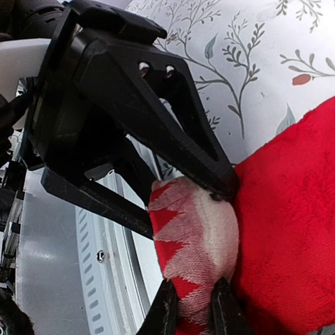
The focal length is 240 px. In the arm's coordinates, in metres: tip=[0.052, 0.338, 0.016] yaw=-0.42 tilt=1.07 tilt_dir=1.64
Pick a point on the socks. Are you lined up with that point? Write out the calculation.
Socks: pixel (323, 202)
Where the gripper would land if lowered vertically: (195, 287)
Gap right in the image ≈ 0.056 m
Gap up in the image ≈ 0.026 m
Image right, in the arm's axes = (cos(yaw), sin(yaw)) = (cos(-0.42), sin(-0.42)) = (0.913, -0.408)
Image up, in the arm's axes = (-sin(yaw), cos(yaw)) = (0.408, 0.913)
Move = gap right × image right + gap up × image up = 0.056 × (0.913, -0.408) + 0.026 × (0.408, 0.913) = (0.062, 0.001) m
New position = tip + move = (0.052, 0.338) + (0.062, 0.001) = (0.114, 0.339) m
Length of the move = √(0.062² + 0.001²) = 0.062 m
Lined up (within 0.02 m)? 0.062 ≥ 0.02, so no
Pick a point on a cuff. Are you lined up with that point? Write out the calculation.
Cuff: pixel (202, 237)
Where the gripper would land if lowered vertically: (195, 287)
Gap right in the image ≈ 0.014 m
Gap up in the image ≈ 0.020 m
Image right, in the arm's axes = (cos(yaw), sin(yaw)) = (cos(-0.42), sin(-0.42)) = (0.913, -0.408)
Image up, in the arm's axes = (-sin(yaw), cos(yaw)) = (0.408, 0.913)
Move = gap right × image right + gap up × image up = 0.014 × (0.913, -0.408) + 0.020 × (0.408, 0.913) = (0.021, 0.013) m
New position = tip + move = (0.052, 0.338) + (0.021, 0.013) = (0.073, 0.351) m
Length of the move = √(0.021² + 0.013²) = 0.025 m
Lined up (within 0.02 m)? 0.025 ≥ 0.02, so no
